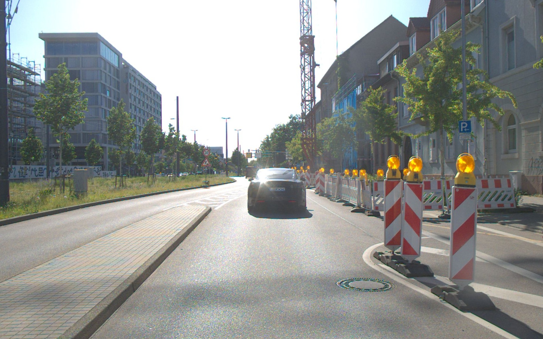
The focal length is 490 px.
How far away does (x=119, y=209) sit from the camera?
17.2 meters

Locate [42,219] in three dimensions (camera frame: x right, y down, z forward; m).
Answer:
(-6.56, 1.37, 14.10)

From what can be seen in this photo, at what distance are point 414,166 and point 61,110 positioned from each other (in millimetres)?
23857

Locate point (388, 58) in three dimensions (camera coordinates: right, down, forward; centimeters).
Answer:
(1041, -942, 4377)

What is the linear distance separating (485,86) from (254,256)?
51.6ft

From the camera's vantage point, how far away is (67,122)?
2323cm

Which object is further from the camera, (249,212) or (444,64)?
(444,64)

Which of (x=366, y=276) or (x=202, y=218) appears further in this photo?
(x=202, y=218)

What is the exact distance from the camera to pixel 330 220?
13.7m

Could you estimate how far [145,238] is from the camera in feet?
31.2

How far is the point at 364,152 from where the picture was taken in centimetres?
4702

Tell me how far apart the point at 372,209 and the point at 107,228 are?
8059 mm

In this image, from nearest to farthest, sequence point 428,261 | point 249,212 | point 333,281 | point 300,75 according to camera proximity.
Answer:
point 333,281, point 428,261, point 249,212, point 300,75

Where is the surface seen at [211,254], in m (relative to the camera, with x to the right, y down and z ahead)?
(-1.03, 1.40, 8.48)

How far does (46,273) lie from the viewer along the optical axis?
661cm

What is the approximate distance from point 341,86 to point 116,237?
178 ft

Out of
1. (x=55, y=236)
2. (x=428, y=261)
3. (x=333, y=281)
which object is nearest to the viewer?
(x=333, y=281)

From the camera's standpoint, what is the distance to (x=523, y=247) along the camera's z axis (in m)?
9.23

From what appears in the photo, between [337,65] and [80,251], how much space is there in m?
60.3

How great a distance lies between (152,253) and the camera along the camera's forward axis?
785cm

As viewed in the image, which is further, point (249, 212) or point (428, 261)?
point (249, 212)

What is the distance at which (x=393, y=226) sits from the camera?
312 inches

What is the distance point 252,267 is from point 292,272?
2.20 ft
